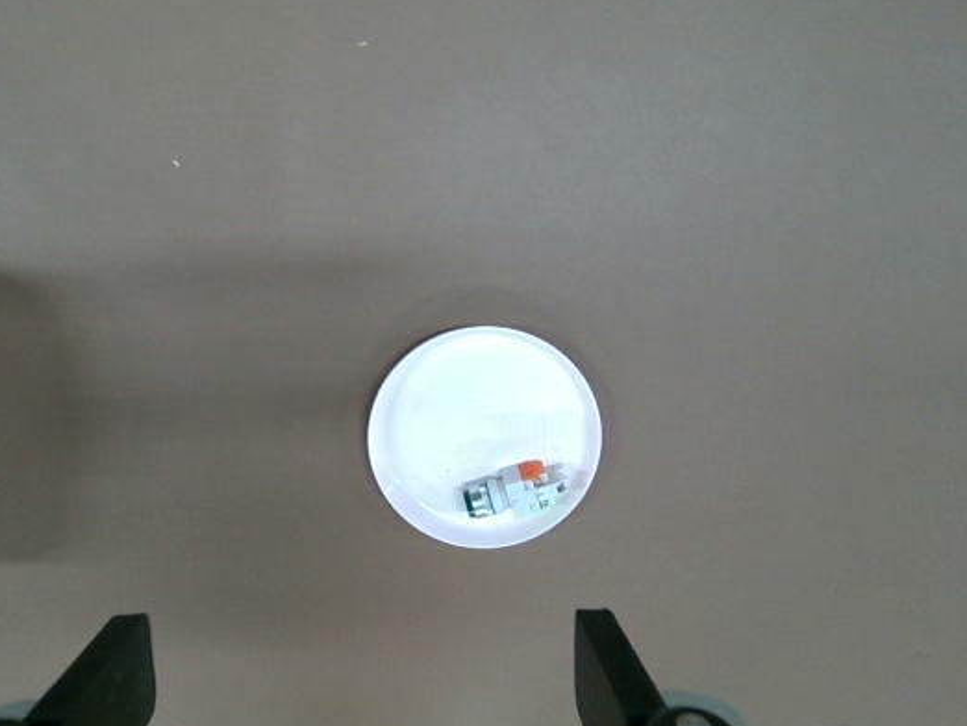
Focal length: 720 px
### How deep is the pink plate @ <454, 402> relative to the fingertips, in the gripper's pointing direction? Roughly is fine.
In the pointing direction, the distance still to close between the jaws and the pink plate @ <454, 402> is 0.41 metres.

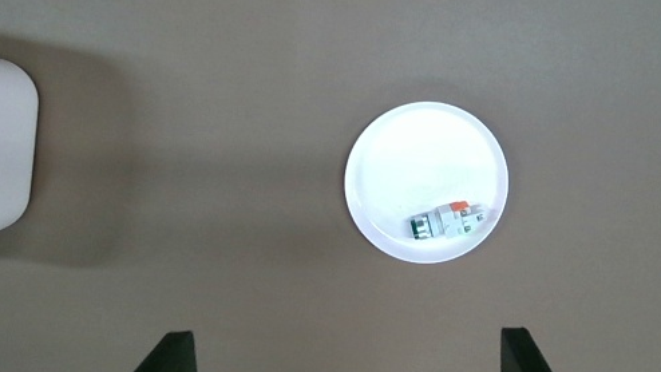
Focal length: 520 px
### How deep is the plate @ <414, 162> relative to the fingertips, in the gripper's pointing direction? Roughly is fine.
In the pointing direction, the distance still to close between the jaws and the plate @ <414, 162> is 0.43 metres.

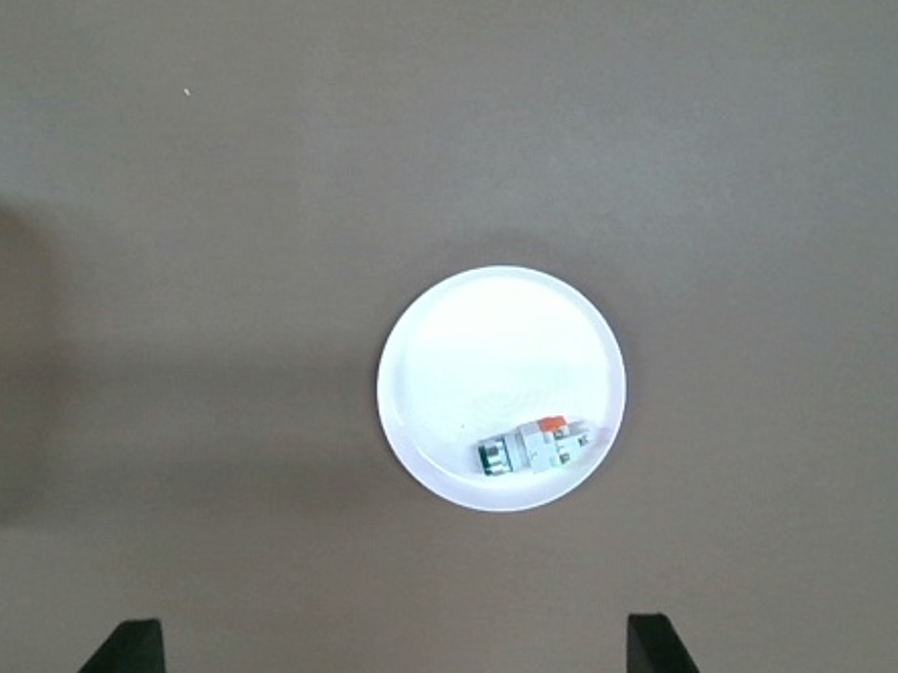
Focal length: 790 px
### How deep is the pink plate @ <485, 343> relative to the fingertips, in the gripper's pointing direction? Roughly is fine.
In the pointing direction, the distance still to close between the jaws and the pink plate @ <485, 343> is 0.43 metres.

